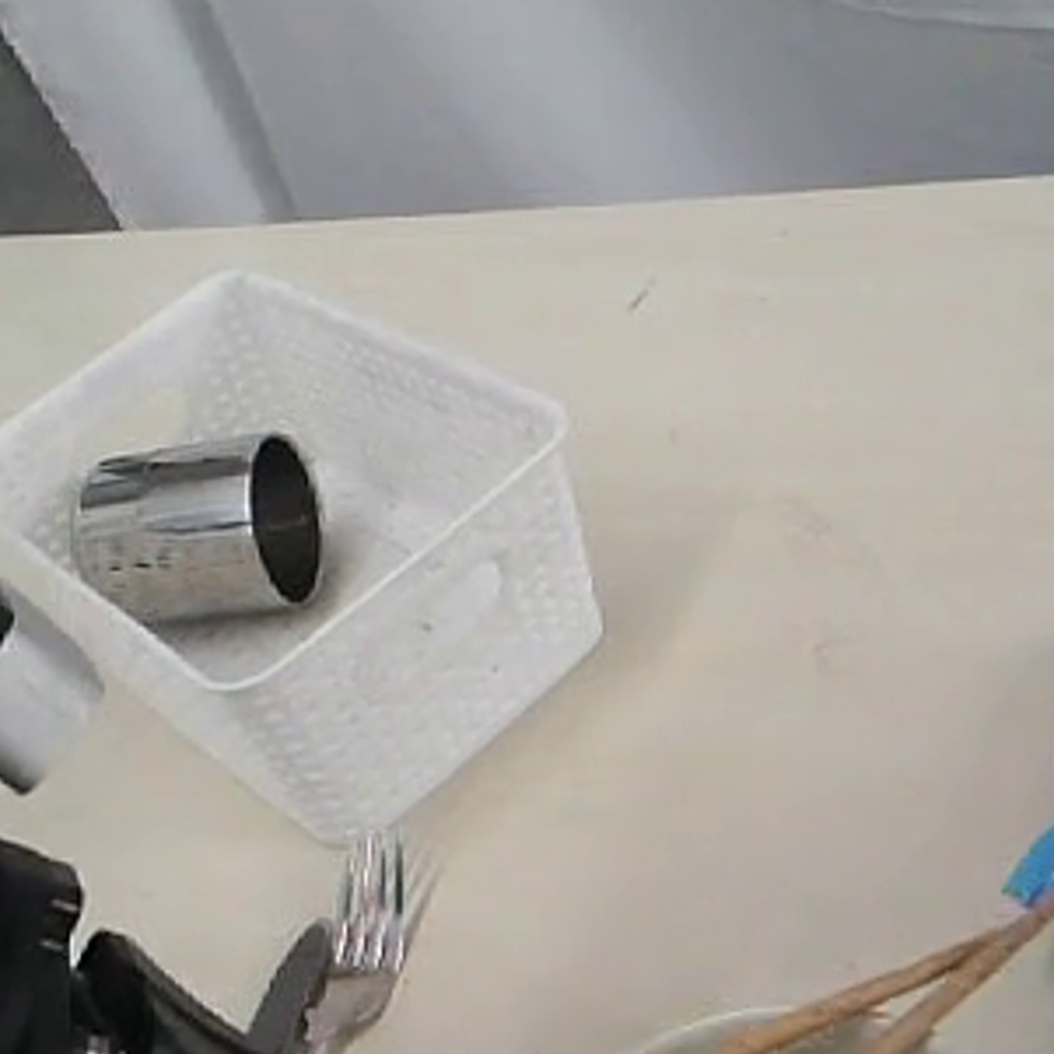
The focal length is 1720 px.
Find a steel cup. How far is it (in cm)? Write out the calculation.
Pixel: (197, 537)
Opposite edges: (181, 449), (209, 622)
Span in the image = √((209 − 181)² + (622 − 449)²) = 175 px
True span ≈ 6.4 cm
Depth = focal length × true span ÷ span in the image = 1720 × 6.4 ÷ 175 = 62.9 cm
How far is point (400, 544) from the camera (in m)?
0.66
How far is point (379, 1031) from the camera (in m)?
0.52
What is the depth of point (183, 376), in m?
0.69
